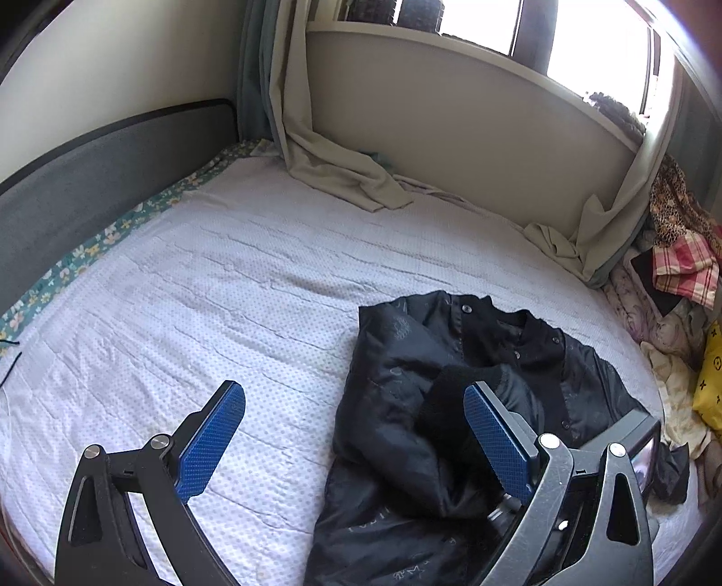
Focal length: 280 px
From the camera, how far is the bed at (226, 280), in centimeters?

The camera is 39.6 centimeters from the bed at (226, 280).

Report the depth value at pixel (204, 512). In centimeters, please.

It's roughly 16.9 centimeters from the lens.

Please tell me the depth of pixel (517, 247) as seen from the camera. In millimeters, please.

I'd say 675 millimeters.

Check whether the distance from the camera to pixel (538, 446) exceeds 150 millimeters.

no

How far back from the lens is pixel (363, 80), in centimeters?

Estimated at 63.7 centimeters.

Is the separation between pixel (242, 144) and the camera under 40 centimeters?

no

